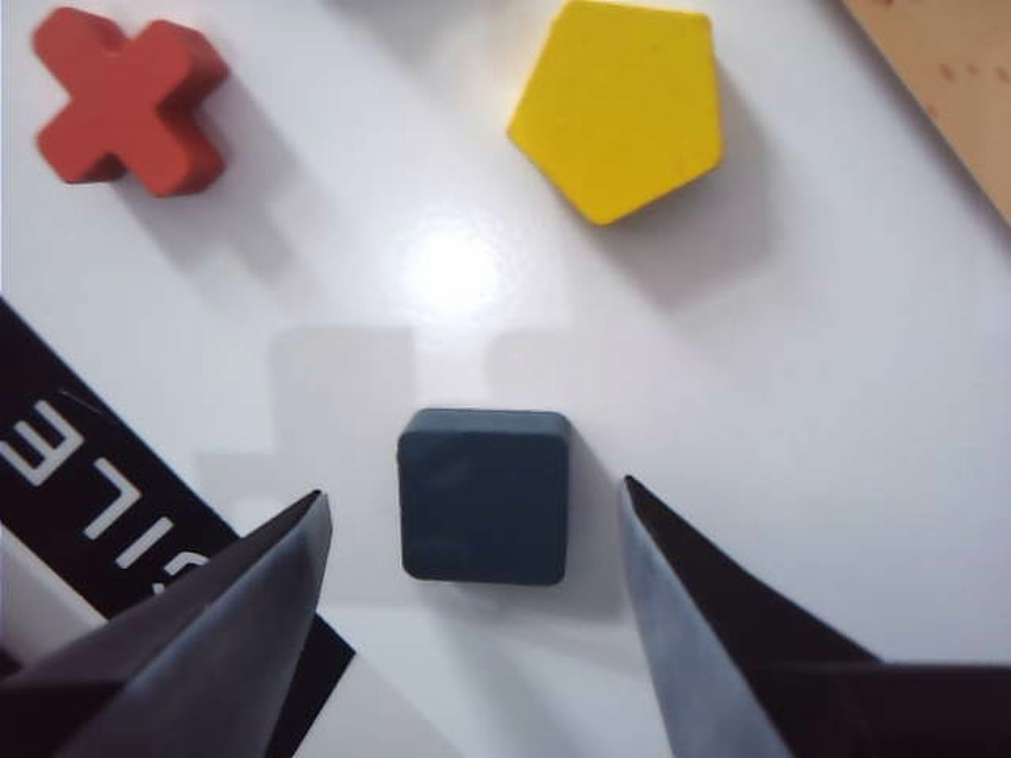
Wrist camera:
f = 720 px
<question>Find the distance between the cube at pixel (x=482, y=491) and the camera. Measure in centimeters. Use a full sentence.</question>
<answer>From the viewpoint of this photo, the cube at pixel (x=482, y=491) is 13.5 cm away.</answer>
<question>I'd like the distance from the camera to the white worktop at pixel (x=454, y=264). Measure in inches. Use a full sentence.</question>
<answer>From the lens, the white worktop at pixel (x=454, y=264) is about 5.4 in away.</answer>
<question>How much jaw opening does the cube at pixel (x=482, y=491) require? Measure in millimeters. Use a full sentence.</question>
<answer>The cube at pixel (x=482, y=491) is approximately 32 mm in width.</answer>
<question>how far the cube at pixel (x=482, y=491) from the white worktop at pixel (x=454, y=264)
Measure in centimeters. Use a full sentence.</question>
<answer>The actual distance between the cube at pixel (x=482, y=491) and the white worktop at pixel (x=454, y=264) is close to 4.3 cm.</answer>
